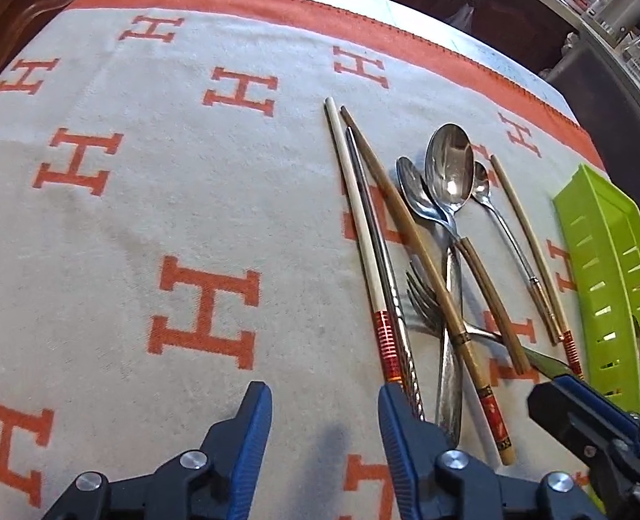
Say the depth of the spot at column 312, row 435.
14.1 cm.
distance from the spot at column 86, row 122 to the spot at column 312, row 435?
21.3 cm.
For this image, is the camera closer to the spot at column 326, row 175 or not, when compared with the spot at column 100, row 427? True or false?
False.
What is the distance between the camera and the spot at column 86, row 122?
17.4 cm.
From the camera's point of view, is the spot at column 425, row 436 or the spot at column 322, row 285 farther away?
The spot at column 322, row 285.
i need the depth for the spot at column 131, row 380
12.8 cm.
Measure the straight-line distance from the spot at column 100, row 427 to the spot at column 131, row 380.
2.5 cm.
